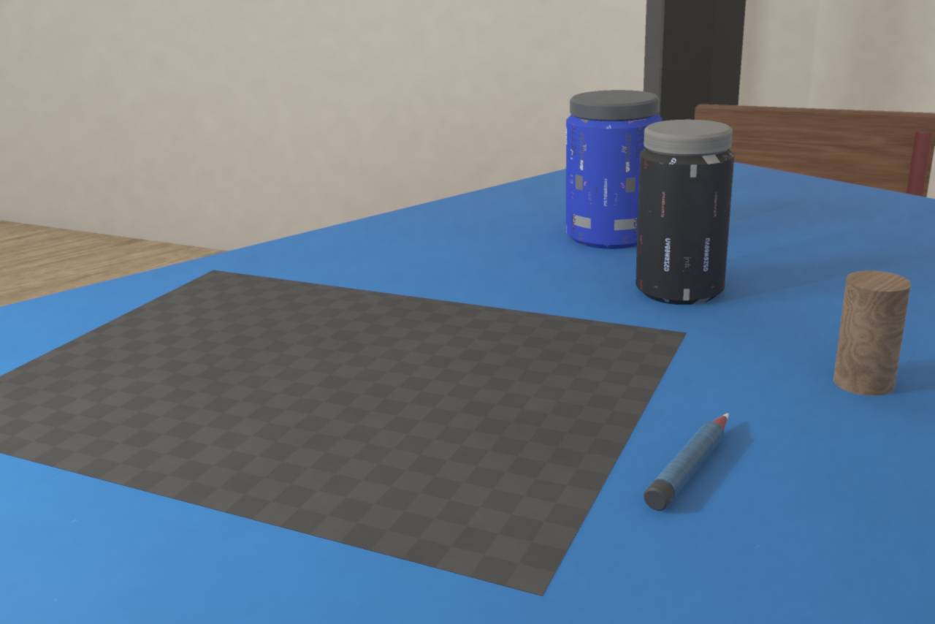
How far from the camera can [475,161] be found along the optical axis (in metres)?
3.110

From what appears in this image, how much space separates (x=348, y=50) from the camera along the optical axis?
124.91 inches

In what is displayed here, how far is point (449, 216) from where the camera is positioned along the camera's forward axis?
927 mm

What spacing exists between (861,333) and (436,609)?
1.007ft

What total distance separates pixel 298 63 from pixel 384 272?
2.707 metres

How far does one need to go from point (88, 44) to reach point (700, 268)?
3.645 metres

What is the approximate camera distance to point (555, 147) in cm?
296.1

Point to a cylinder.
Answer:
(871,332)

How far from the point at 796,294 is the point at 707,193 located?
0.118m

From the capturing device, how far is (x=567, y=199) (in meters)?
0.822

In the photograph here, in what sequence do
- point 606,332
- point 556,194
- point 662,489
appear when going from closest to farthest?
point 662,489, point 606,332, point 556,194

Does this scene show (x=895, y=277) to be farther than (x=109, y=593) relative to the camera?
Yes

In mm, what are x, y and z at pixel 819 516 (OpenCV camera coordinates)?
(169, 98, 432)

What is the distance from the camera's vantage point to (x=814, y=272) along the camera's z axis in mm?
735

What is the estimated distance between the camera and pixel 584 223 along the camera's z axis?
80.7cm

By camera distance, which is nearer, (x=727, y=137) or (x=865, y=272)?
(x=865, y=272)

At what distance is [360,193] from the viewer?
3.370m

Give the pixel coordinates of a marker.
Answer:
(684, 464)

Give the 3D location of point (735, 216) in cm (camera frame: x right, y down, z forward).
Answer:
(26.4, -9.4, 88.7)
